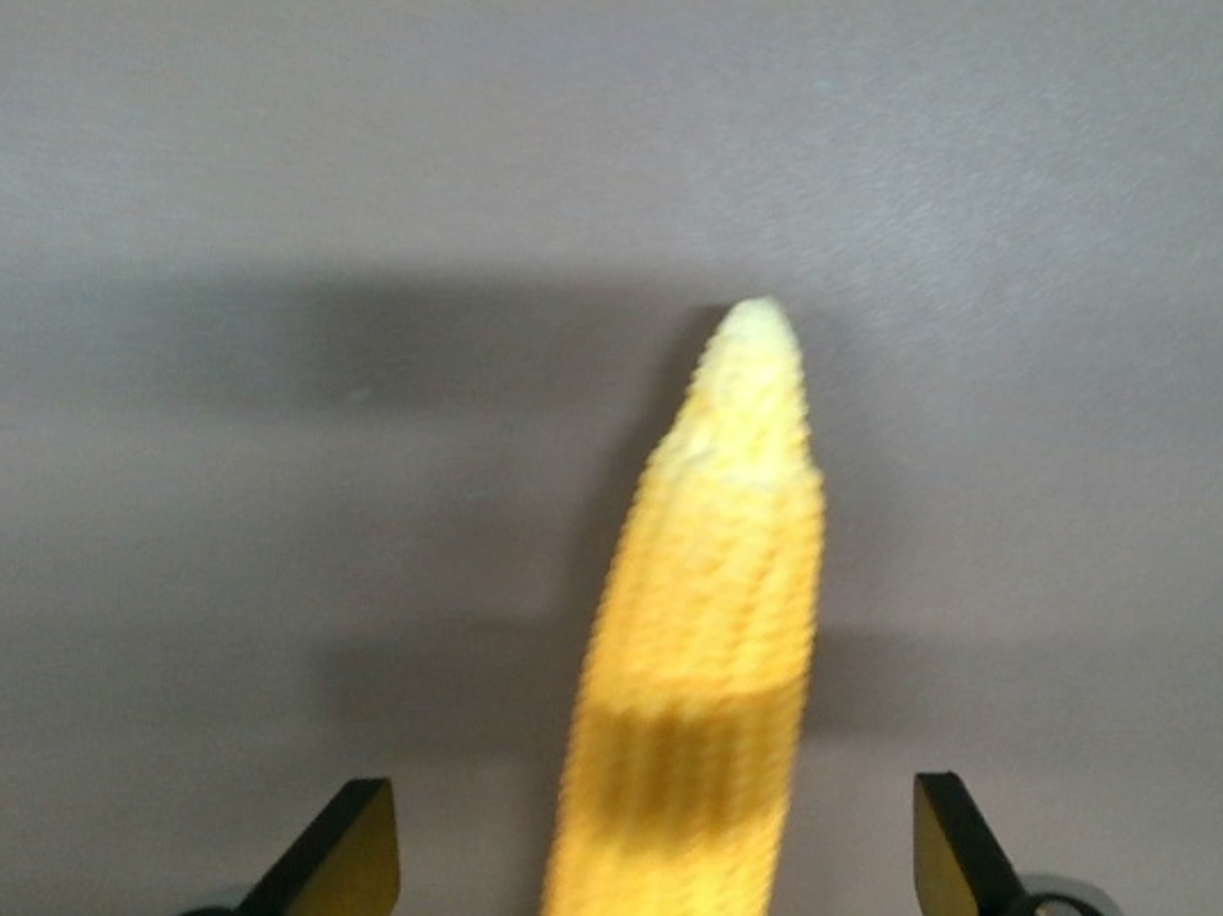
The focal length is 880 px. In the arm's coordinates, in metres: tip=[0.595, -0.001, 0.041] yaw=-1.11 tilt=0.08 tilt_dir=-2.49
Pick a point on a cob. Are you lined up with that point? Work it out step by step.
Cob: pixel (698, 648)
Where the gripper would land: (657, 787)
Offset right in the image ≈ 0.008 m
Offset up in the image ≈ 0.026 m
Image right, in the arm's axes = (cos(yaw), sin(yaw)) = (cos(-1.11), sin(-1.11)) = (0.445, -0.896)
Image up, in the arm's axes = (-sin(yaw), cos(yaw)) = (0.896, 0.445)
Move = offset right × image right + offset up × image up = 0.008 × (0.445, -0.896) + 0.026 × (0.896, 0.445) = (0.027, 0.004) m
New position = tip + move = (0.595, -0.001) + (0.027, 0.004) = (0.622, 0.003) m
Length of the move = √(0.027² + 0.004²) = 0.027 m
Lined up (within 0.02 m)? 0.027 ≥ 0.02, so no
